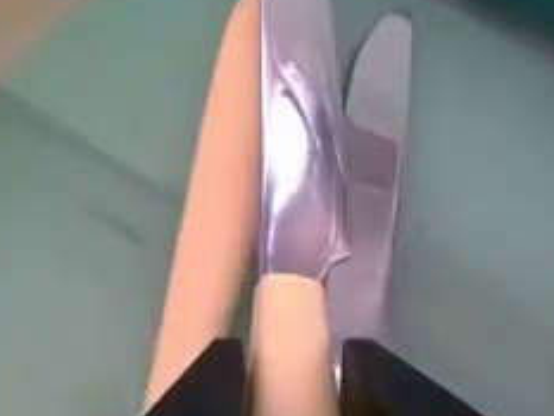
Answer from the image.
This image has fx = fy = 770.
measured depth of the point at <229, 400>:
8.5 centimeters.
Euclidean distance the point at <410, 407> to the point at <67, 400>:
8.8 centimeters.
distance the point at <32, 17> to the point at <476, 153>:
11.4 centimeters.
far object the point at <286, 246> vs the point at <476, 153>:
The point at <476, 153>.
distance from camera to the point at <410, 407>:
8.3 centimeters.
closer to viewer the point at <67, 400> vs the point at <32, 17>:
The point at <67, 400>.
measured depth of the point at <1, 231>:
16.6 centimeters.
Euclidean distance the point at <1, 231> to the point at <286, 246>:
7.6 centimeters.
